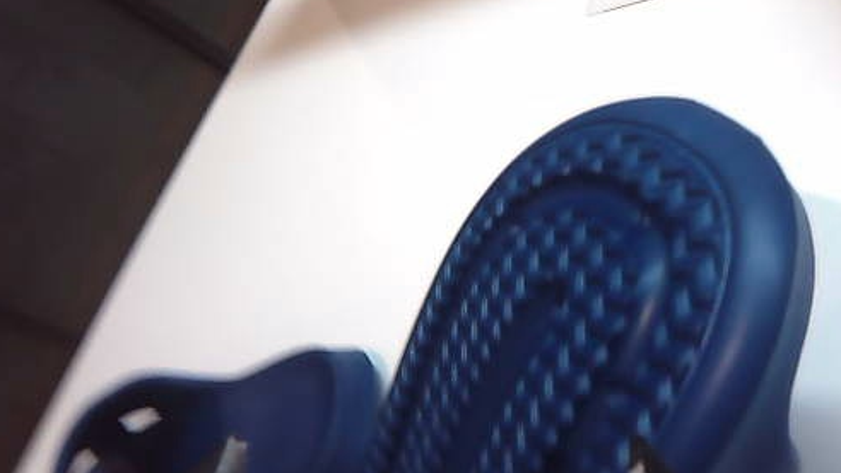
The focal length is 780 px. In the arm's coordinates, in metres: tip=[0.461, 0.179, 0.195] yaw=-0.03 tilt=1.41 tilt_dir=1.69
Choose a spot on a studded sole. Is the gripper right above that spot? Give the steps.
Studded sole: pixel (605, 287)
Where the gripper would land: below the picture
Error right in the picture ~ -0.006 m
Error up in the picture ~ 0.052 m
Picture right, in the arm's axes = (cos(yaw), sin(yaw)) = (cos(-0.03), sin(-0.03)) = (1.000, -0.030)
Picture up, in the arm's axes = (-sin(yaw), cos(yaw)) = (0.030, 1.000)
Move = error right * picture right + error up * picture up = -0.006 * (1.000, -0.030) + 0.052 * (0.030, 1.000) = (-0.004, 0.052) m
New position = tip + move = (0.461, 0.179) + (-0.004, 0.052) = (0.457, 0.231) m
Length of the move = sqrt((-0.004)**2 + 0.052**2) = 0.052 m
Lined up (within 0.02 m)? 0.052 >= 0.02, so no
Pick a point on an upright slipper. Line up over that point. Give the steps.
Upright slipper: pixel (175, 439)
Where the gripper would land: below the picture
Error right in the picture ~ -0.345 m
Error up in the picture ~ 0.147 m
Picture right, in the arm's axes = (cos(yaw), sin(yaw)) = (cos(-0.03), sin(-0.03)) = (1.000, -0.030)
Picture up, in the arm's axes = (-sin(yaw), cos(yaw)) = (0.030, 1.000)
Move = error right * picture right + error up * picture up = -0.345 * (1.000, -0.030) + 0.147 * (0.030, 1.000) = (-0.341, 0.157) m
New position = tip + move = (0.461, 0.179) + (-0.341, 0.157) = (0.120, 0.336) m
Length of the move = sqrt((-0.341)**2 + 0.157**2) = 0.375 m
Lined up already (within 0.02 m)? 0.375 >= 0.02, so no
